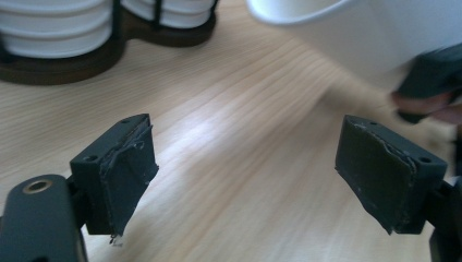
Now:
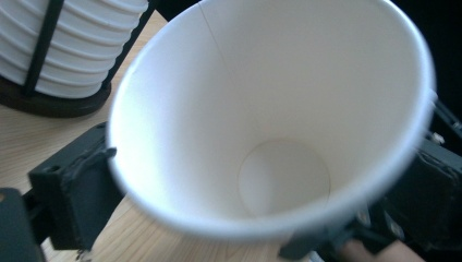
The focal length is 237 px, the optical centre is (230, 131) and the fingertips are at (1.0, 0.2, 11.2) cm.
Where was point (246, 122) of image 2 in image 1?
out of view
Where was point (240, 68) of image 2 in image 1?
out of view
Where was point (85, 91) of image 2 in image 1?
[198, 19]
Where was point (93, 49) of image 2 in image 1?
out of view
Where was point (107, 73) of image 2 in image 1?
[213, 0]
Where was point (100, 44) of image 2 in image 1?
out of view
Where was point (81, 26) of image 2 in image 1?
out of view
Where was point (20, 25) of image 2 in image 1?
out of view
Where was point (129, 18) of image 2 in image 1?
out of view
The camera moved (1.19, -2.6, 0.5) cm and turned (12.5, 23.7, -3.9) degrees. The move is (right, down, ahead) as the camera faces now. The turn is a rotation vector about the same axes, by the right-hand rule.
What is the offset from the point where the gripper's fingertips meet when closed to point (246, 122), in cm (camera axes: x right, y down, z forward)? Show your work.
Match in image 1: out of view, so can't triangulate
Depth: about 11.7 cm
Right of the camera = (x - centre x) * depth / focal length = (246 - 230) * 11.7 / 237 = 0.8 cm
Down from the camera = (y - centre y) * depth / focal length = (122 - 131) * 11.7 / 237 = -0.4 cm
From the fingertips = (right, down, depth) - fingertips = (0.8, -0.4, 11.7) - (1.0, 0.2, 11.2) = (-0.2, -0.6, 0.5) cm
Would the fingertips close on that exact spot? maybe
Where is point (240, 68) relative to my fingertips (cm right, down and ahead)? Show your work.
Match in image 1: out of view, so can't triangulate
Depth: about 10.2 cm
Right of the camera = (x - centre x) * depth / focal length = (240 - 230) * 10.2 / 237 = 0.4 cm
Down from the camera = (y - centre y) * depth / focal length = (68 - 131) * 10.2 / 237 = -2.7 cm
From the fingertips = (right, down, depth) - fingertips = (0.4, -2.7, 10.2) - (1.0, 0.2, 11.2) = (-0.6, -2.9, -1.0) cm
Would the fingertips close on that exact spot? no
